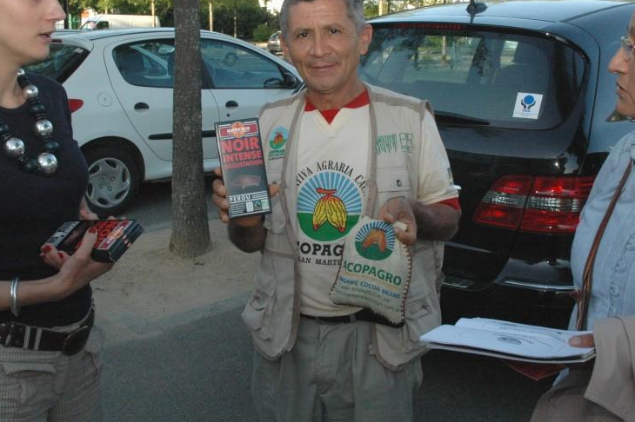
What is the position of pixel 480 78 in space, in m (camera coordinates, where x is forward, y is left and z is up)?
(3.74, -0.85, 0.69)

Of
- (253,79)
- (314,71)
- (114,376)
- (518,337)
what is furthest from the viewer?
(253,79)

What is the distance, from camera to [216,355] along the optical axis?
425cm

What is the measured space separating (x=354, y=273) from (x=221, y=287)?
327cm

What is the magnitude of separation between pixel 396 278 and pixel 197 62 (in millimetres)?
3825

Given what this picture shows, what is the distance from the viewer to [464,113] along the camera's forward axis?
3.68m

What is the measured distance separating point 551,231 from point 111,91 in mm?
4937

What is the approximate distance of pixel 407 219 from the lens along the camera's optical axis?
211 cm

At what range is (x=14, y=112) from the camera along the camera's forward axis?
199 cm

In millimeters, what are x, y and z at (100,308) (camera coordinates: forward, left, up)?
(4887, 1461, -658)

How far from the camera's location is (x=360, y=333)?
232cm

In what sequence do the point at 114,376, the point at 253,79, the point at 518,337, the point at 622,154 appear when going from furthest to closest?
the point at 253,79
the point at 114,376
the point at 622,154
the point at 518,337

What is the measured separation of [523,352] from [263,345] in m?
1.07

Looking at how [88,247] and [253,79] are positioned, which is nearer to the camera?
[88,247]

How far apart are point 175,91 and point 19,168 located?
371 cm

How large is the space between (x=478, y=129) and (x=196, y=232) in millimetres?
2850

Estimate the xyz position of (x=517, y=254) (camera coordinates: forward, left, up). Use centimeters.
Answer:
(340, -94, -21)

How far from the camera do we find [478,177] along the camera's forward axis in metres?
3.44

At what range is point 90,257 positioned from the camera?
6.16 ft

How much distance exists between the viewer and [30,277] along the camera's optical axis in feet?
6.45

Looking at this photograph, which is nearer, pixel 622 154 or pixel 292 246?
pixel 622 154

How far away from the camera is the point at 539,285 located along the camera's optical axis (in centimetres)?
332

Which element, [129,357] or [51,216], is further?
[129,357]
